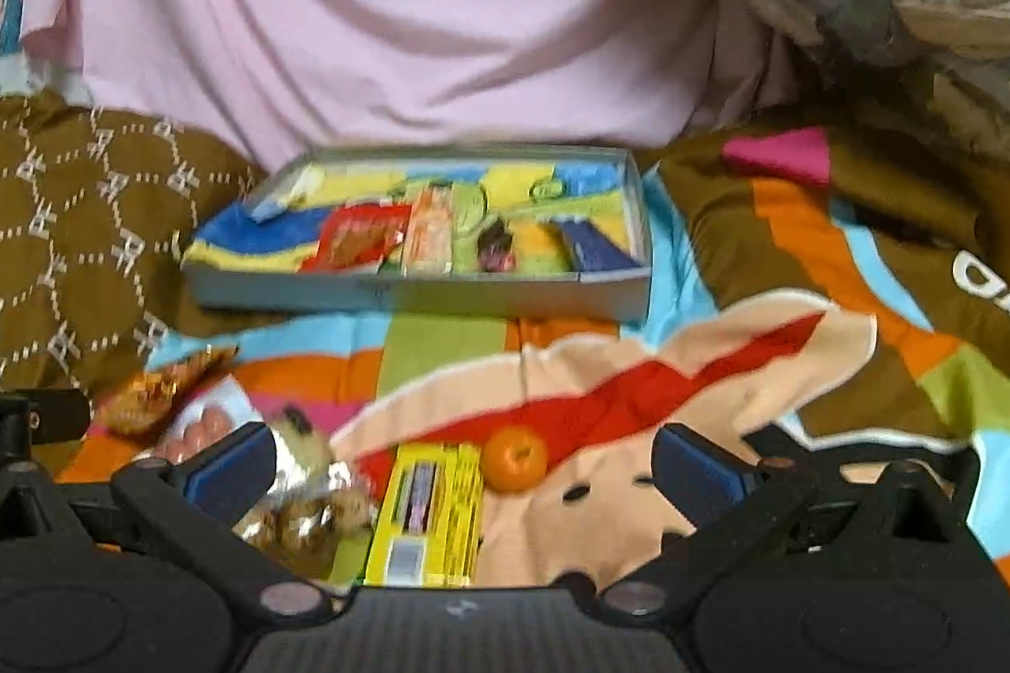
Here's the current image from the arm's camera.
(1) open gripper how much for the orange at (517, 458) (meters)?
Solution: ~0.036 m
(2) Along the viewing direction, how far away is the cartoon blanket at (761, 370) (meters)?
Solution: ~0.282 m
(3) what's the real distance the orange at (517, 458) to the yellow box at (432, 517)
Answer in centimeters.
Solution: ~5.5 cm
